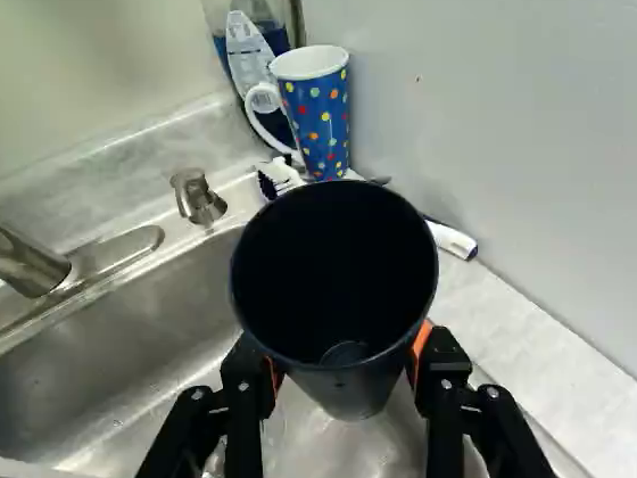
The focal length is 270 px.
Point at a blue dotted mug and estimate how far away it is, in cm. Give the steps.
Position in the image: (315, 113)
Opposite edges: (246, 113), (348, 113)
Size in pixels = 348 − 246 = 102 px
Real size ≈ 12.4 cm
Depth = focal length × real size / size in pixels = 270 × 12.4 / 102 = 32.8 cm
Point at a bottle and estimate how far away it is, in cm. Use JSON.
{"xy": [247, 41], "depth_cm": 30.6}
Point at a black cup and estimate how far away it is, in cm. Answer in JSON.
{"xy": [338, 283], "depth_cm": 16.8}
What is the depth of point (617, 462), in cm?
19.6
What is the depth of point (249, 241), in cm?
11.6
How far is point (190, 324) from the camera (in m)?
0.410
